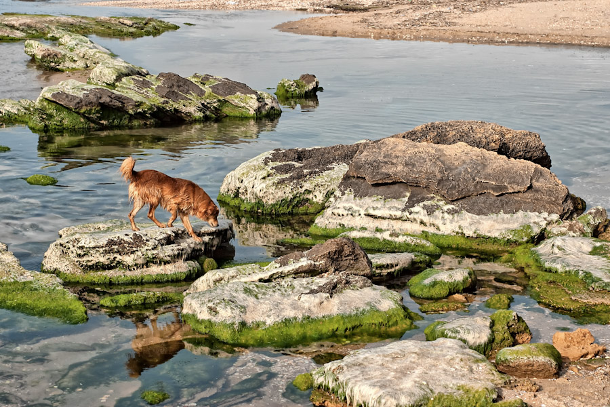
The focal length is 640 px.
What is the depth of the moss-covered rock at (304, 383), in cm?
909.4
